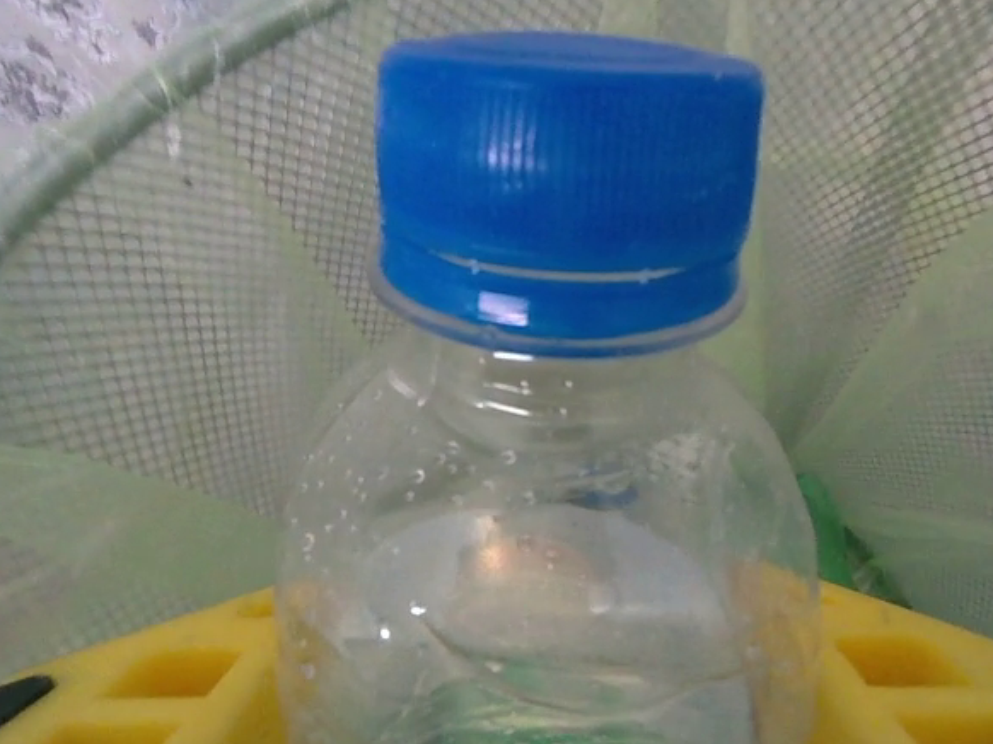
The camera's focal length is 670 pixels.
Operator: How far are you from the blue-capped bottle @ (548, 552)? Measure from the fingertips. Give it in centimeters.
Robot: 2.8 centimeters
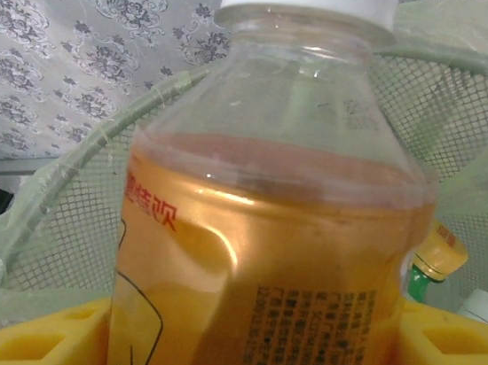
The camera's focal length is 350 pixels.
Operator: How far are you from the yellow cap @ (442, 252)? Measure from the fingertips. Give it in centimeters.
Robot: 12.1 centimeters
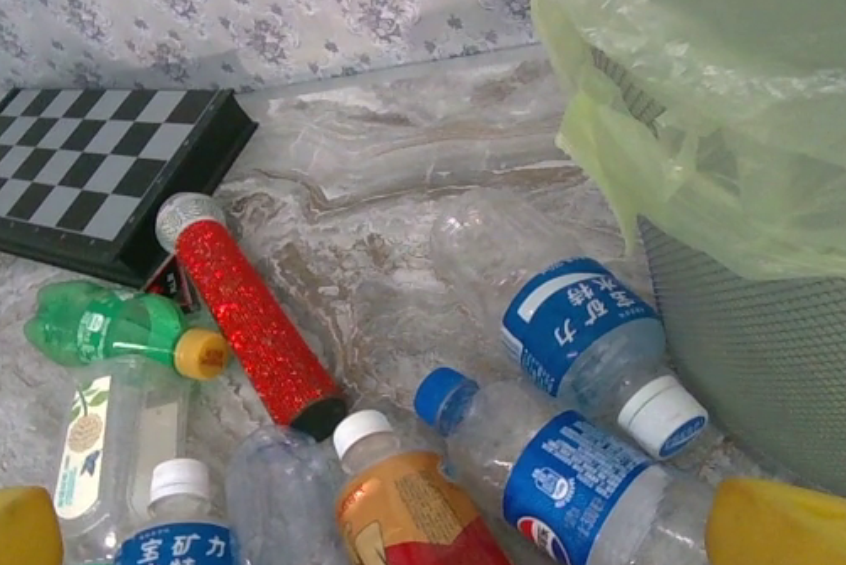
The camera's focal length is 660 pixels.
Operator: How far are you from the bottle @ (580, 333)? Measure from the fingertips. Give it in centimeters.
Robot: 21.0 centimeters
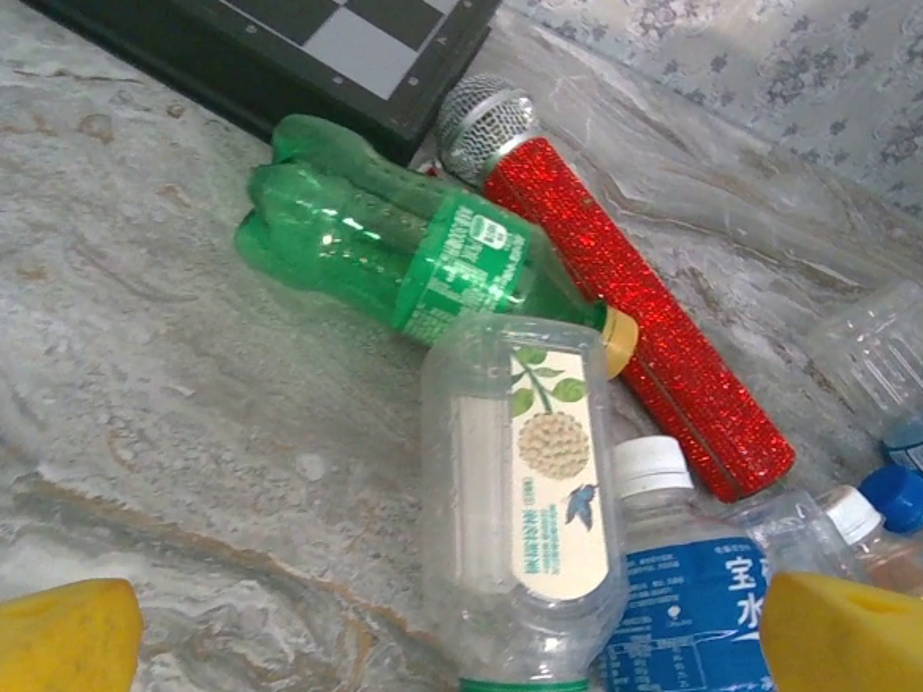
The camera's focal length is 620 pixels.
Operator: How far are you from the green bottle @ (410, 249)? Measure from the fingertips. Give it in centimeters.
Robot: 14.7 centimeters
